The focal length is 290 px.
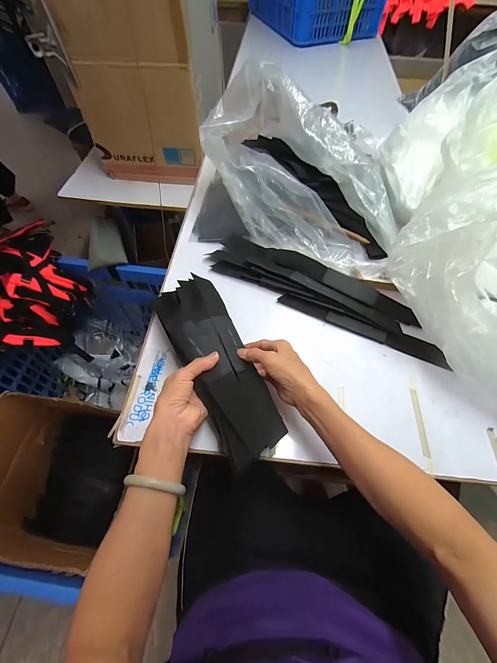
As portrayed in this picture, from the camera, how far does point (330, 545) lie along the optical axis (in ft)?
1.30

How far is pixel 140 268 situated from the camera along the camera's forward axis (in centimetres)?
95.7

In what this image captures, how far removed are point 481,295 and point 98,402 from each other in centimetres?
118.3

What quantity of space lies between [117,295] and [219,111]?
0.76 metres

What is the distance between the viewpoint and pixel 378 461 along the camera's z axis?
314mm

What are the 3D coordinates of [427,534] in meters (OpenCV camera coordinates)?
(0.174, 0.197, 0.279)

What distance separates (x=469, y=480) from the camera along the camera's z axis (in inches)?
15.68

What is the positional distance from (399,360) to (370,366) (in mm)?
47

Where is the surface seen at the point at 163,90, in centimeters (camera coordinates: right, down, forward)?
(-19.1, -54.1, 64.5)

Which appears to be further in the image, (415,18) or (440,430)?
(415,18)

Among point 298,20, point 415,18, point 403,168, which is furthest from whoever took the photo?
point 415,18

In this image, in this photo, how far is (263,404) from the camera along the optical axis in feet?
1.26

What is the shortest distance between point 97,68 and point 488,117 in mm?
762

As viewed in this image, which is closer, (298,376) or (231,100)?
(298,376)

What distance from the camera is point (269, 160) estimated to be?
0.58m

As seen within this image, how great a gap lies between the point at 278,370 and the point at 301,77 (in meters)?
1.33

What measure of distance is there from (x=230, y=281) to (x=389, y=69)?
1.14 meters

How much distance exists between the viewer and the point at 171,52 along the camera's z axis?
59.3cm

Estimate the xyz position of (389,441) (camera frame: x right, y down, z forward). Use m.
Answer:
(0.217, 0.170, 0.444)

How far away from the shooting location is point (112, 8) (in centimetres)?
55.3

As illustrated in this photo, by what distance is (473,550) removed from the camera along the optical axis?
0.25m

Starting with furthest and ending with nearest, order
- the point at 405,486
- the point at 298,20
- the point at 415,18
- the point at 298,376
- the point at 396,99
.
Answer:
the point at 415,18 > the point at 298,20 > the point at 396,99 > the point at 298,376 > the point at 405,486

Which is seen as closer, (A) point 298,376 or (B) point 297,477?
(A) point 298,376
